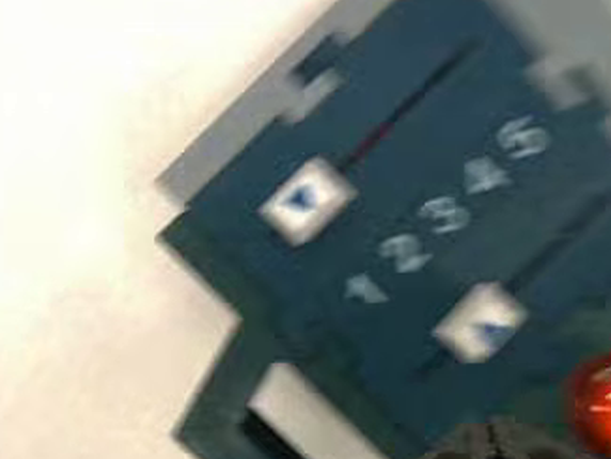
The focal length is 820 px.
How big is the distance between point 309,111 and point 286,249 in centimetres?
3.6

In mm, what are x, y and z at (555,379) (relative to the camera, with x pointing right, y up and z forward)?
(70, -42, 217)

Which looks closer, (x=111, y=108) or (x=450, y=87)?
(x=450, y=87)

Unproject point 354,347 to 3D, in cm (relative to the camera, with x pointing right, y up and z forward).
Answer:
(1.4, -3.2, 22.0)

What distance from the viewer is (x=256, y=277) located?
221mm

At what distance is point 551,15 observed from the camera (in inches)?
8.40

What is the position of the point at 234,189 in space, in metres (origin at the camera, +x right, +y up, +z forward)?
(-0.018, 0.010, 0.221)

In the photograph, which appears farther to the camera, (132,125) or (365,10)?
(132,125)

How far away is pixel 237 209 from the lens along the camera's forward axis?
22.1 centimetres

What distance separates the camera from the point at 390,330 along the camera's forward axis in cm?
21.9

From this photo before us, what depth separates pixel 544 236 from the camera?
21.6 centimetres

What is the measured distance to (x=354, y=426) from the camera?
0.223 metres

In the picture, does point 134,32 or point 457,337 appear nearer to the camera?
point 457,337

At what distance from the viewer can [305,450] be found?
0.314m

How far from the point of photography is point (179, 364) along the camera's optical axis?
0.316 meters

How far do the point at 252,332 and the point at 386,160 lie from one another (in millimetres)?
58

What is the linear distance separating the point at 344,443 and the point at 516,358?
11.4 centimetres

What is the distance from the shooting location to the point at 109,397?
1.045ft

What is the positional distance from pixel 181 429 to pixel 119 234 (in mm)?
108

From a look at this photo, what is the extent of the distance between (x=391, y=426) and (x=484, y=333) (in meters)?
0.036

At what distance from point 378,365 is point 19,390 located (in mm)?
163
